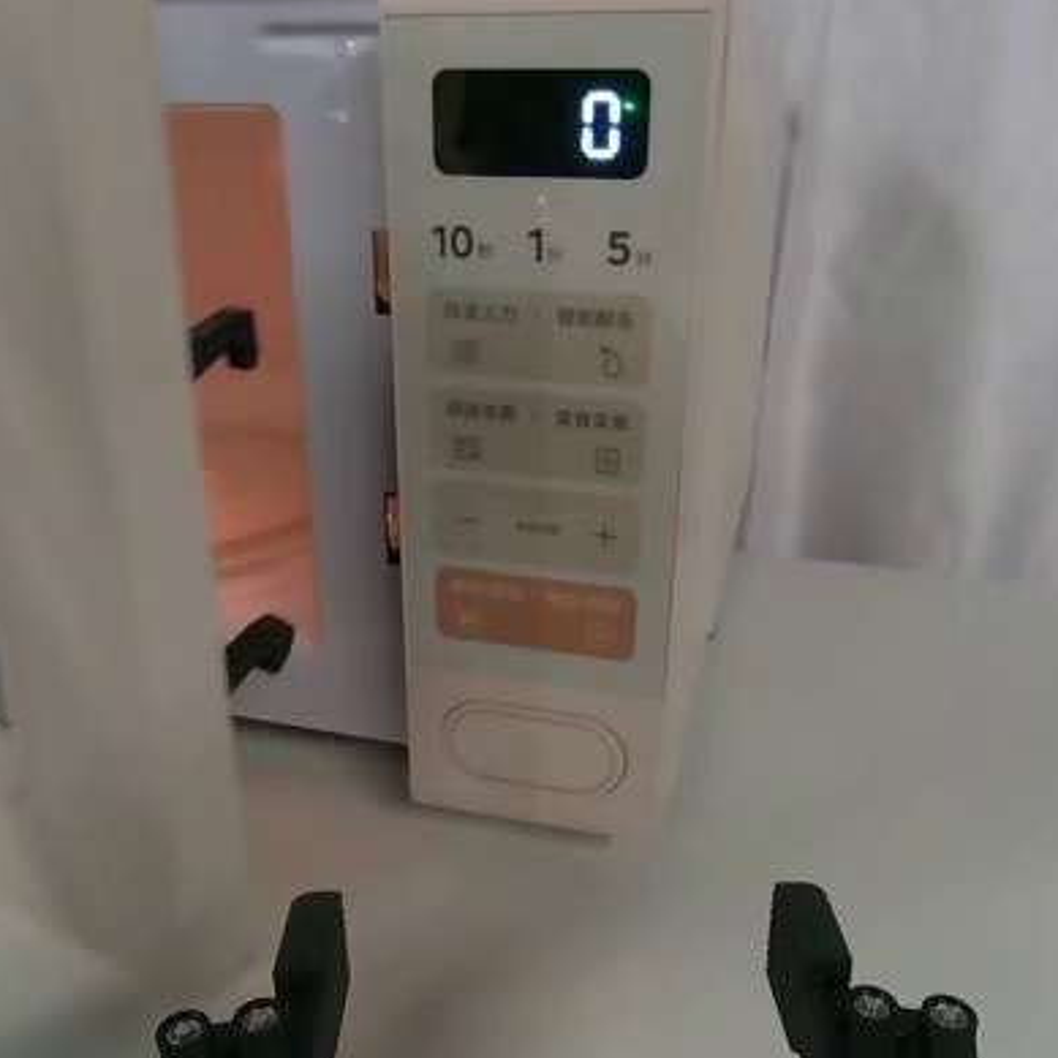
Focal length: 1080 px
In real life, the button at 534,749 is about 5.7 centimetres long.
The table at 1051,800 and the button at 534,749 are 19.0 centimetres apart.
